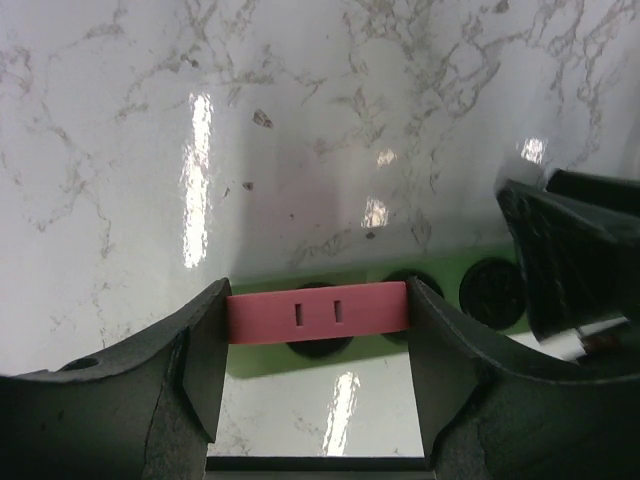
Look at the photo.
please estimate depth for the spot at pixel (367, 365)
roughly 9.8 inches
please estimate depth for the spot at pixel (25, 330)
roughly 8.4 inches
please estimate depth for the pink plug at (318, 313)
roughly 4.9 inches
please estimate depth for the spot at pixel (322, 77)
roughly 7.4 inches
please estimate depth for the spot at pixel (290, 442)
roughly 10.3 inches
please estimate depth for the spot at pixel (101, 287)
roughly 8.2 inches
